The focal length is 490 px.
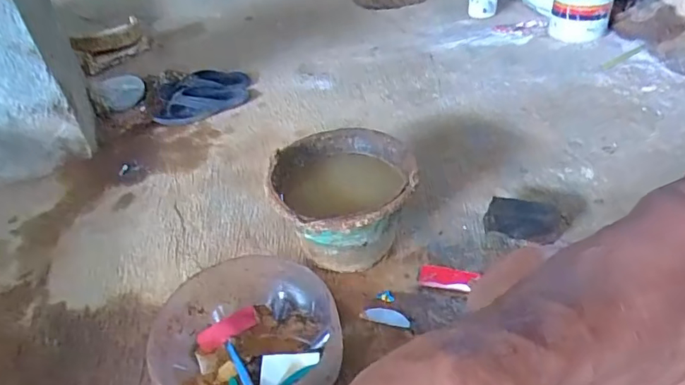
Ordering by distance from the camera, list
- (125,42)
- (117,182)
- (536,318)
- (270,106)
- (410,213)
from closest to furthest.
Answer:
(536,318) < (410,213) < (117,182) < (270,106) < (125,42)

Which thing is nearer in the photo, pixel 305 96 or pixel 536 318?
pixel 536 318

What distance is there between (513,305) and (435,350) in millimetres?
55

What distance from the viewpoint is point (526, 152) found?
1053 millimetres

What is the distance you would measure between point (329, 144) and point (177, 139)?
536mm

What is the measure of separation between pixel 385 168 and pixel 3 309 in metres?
0.710

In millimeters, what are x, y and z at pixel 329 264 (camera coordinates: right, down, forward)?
(-22, 122, 837)

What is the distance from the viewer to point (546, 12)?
5.313 feet

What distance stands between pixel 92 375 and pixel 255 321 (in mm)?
252

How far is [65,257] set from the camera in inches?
37.15

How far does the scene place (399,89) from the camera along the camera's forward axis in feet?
4.306

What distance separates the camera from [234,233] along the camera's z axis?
967 millimetres

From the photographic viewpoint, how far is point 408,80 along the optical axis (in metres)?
1.357

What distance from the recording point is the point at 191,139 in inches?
49.19

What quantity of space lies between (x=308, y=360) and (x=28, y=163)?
0.901 meters

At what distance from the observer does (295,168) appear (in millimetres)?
862

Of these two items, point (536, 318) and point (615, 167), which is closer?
point (536, 318)

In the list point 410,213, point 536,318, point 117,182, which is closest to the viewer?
point 536,318

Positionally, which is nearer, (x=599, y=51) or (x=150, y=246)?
(x=150, y=246)

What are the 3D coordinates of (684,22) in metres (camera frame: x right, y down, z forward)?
(0.923, -0.458, 1.329)

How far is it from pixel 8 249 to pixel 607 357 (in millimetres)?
1104

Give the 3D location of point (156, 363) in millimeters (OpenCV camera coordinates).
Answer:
(-256, 236, 678)

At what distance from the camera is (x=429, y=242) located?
0.890m
